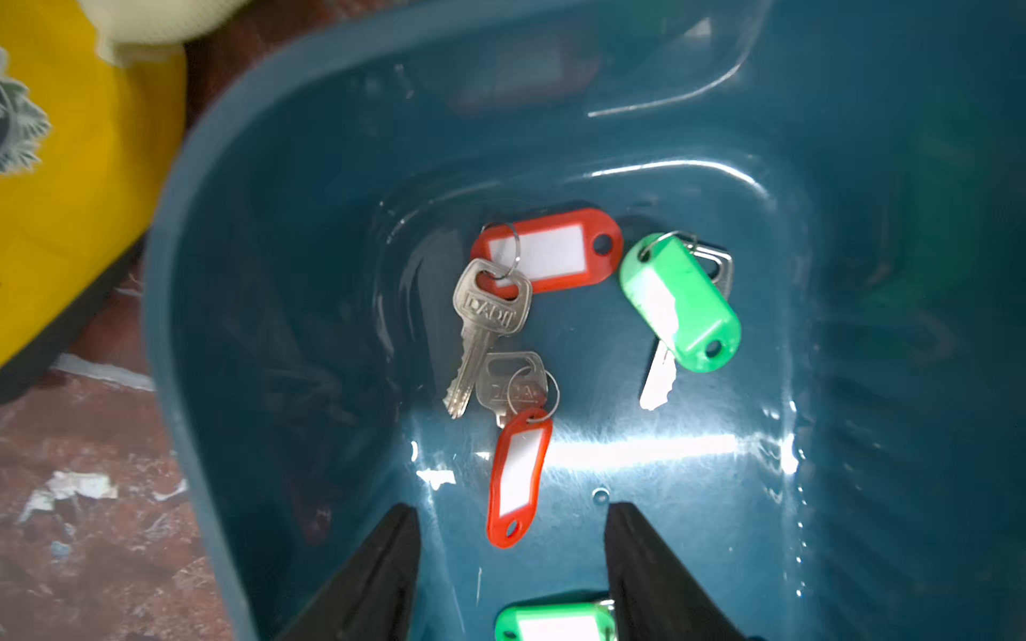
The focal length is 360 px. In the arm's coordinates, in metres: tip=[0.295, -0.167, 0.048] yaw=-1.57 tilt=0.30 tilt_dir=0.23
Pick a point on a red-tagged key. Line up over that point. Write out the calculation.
Red-tagged key: at (518, 461)
Where the gripper would land: (516, 466)
Offset right in the image ≈ 0.000 m
Offset up in the image ≈ 0.001 m
Image right, in the arm's axes = (cos(yaw), sin(yaw)) = (cos(-1.57), sin(-1.57)) = (0.001, -1.000)
Image up, in the arm's axes = (-sin(yaw), cos(yaw)) = (1.000, 0.001)
Move = offset right × image right + offset up × image up = 0.000 × (0.001, -1.000) + 0.001 × (1.000, 0.001) = (0.001, 0.000) m
Goal = tip + move = (0.295, -0.167) + (0.001, 0.000) = (0.296, -0.167) m
Distance to move = √(0.001² + 0.000²) = 0.001 m
Lined up before the move (within 0.02 m)? 0.001 < 0.02, so yes
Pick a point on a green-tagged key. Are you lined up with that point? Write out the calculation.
Green-tagged key: at (675, 297)
Where the gripper would land: (516, 466)
Offset right in the image ≈ 0.048 m
Offset up in the image ≈ 0.053 m
Image right, in the arm's axes = (cos(yaw), sin(yaw)) = (cos(-1.57), sin(-1.57)) = (0.001, -1.000)
Image up, in the arm's axes = (-sin(yaw), cos(yaw)) = (1.000, 0.001)
Move = offset right × image right + offset up × image up = 0.048 × (0.001, -1.000) + 0.053 × (1.000, 0.001) = (0.053, -0.048) m
Goal = tip + move = (0.295, -0.167) + (0.053, -0.048) = (0.348, -0.215) m
Distance to move = √(0.053² + (-0.048)²) = 0.072 m
Lined up (within 0.02 m)? 0.072 ≥ 0.02, so no
